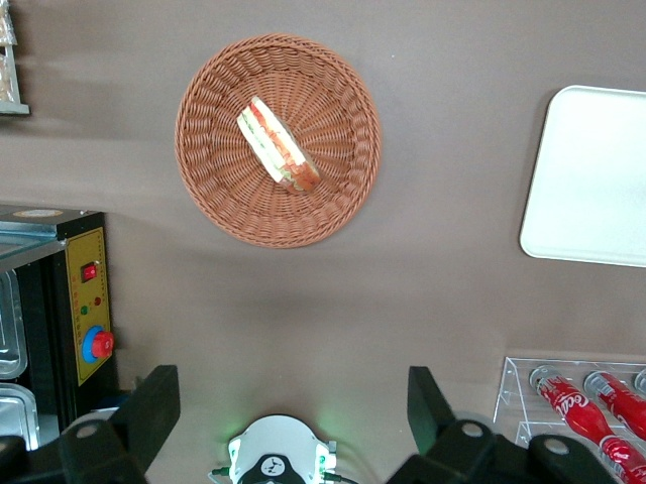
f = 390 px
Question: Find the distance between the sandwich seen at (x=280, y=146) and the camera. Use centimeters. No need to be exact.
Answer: 51cm.

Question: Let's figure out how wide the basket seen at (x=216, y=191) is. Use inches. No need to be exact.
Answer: 12in.

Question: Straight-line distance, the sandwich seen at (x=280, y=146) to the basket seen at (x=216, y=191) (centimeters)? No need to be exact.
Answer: 15cm.

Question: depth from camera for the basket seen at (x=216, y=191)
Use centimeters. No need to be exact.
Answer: 60cm.

